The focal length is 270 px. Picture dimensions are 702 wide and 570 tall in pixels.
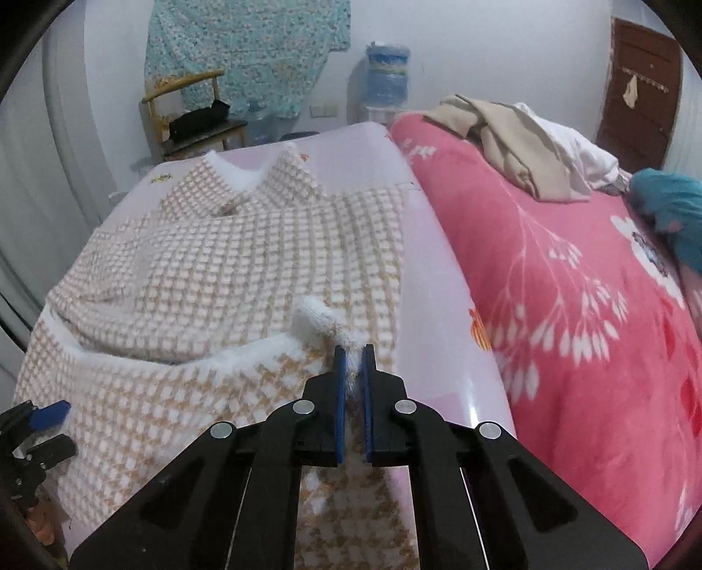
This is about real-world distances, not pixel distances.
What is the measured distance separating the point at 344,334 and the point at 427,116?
53.9cm

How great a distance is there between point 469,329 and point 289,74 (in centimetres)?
176.4

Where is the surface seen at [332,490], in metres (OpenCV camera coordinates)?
(-0.012, 0.098, 0.104)

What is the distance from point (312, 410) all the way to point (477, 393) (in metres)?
0.14

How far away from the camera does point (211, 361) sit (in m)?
0.14

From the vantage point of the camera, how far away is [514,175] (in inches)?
12.86

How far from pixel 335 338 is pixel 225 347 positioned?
79 millimetres

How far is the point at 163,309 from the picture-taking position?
0.565 feet

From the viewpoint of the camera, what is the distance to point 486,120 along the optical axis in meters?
0.39

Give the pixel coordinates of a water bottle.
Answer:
(388, 79)

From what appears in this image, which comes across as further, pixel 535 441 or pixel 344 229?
pixel 344 229

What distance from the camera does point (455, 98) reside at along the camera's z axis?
45.1 centimetres

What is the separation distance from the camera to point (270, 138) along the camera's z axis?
1.43 metres

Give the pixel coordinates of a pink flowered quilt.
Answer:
[570,307]

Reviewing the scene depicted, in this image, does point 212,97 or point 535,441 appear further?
point 212,97

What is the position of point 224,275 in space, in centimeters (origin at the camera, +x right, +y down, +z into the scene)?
(-10.9, -1.1, 20.2)

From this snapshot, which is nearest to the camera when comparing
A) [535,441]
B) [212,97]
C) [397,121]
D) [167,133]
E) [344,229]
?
[535,441]

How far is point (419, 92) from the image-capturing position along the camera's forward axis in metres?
1.33

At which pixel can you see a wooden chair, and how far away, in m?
[210, 134], 0.891 m

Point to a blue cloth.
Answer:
(671,202)

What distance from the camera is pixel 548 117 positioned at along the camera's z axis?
1.44 m
